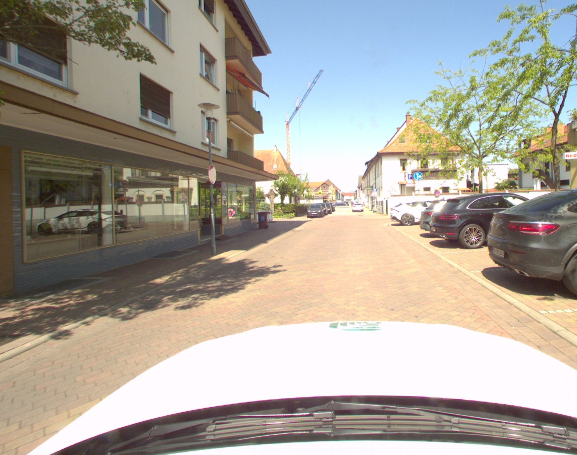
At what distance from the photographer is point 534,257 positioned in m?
4.08

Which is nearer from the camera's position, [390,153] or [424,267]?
[424,267]

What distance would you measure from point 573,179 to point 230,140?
2113 cm

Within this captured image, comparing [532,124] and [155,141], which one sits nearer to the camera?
[155,141]

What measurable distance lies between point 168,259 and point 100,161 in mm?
3102

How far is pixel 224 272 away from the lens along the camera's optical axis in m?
8.07

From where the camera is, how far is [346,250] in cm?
982

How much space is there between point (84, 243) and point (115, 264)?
48.7 inches

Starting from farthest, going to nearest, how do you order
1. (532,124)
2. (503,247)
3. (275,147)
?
(275,147) → (532,124) → (503,247)

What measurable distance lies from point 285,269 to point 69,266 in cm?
463

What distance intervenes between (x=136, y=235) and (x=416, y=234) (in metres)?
10.5

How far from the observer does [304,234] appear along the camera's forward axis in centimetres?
1661

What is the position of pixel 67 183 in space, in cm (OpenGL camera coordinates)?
(-884, 189, -1531)

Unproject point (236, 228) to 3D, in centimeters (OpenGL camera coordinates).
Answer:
(-254, -1, -1819)

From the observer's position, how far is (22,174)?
23.2 ft

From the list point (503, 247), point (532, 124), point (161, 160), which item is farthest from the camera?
point (532, 124)

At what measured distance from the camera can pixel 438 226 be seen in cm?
922

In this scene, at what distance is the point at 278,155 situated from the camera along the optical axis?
73475 millimetres

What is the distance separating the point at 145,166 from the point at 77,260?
3.44m

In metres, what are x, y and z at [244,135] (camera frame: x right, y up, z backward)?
(-2.62, 5.90, -21.32)

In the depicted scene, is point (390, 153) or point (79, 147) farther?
point (390, 153)

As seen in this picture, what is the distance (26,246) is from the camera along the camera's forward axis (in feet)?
23.7

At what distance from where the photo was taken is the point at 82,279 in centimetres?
807
